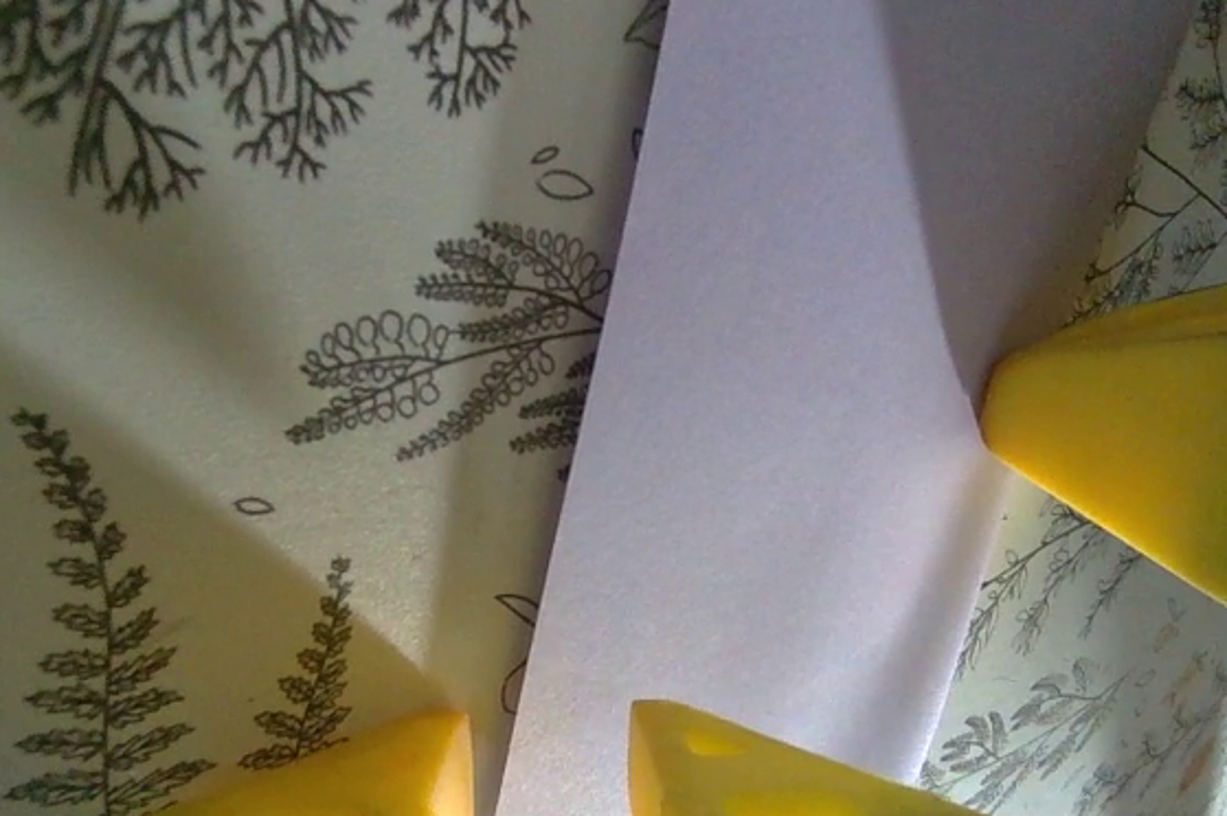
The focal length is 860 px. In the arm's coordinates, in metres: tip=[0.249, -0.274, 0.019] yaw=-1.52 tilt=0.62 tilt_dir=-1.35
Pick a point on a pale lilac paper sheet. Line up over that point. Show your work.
Pale lilac paper sheet: at (905, 93)
Spot straight below the gripper: (525, 722)
Gap right in the picture ~ 0.053 m
Gap up in the picture ~ 0.067 m
Picture right, in the arm's axes = (cos(yaw), sin(yaw)) = (cos(-1.52), sin(-1.52)) = (0.051, -0.999)
Picture up, in the arm's axes = (-sin(yaw), cos(yaw)) = (0.999, 0.051)
Move = gap right * picture right + gap up * picture up = 0.053 * (0.051, -0.999) + 0.067 * (0.999, 0.051) = (0.070, -0.050) m
Goal = tip + move = (0.249, -0.274) + (0.070, -0.050) = (0.319, -0.324) m
Length of the move = sqrt(0.070**2 + (-0.050)**2) = 0.086 m
Lined up before the move (within 0.02 m)? 0.086 >= 0.02, so no
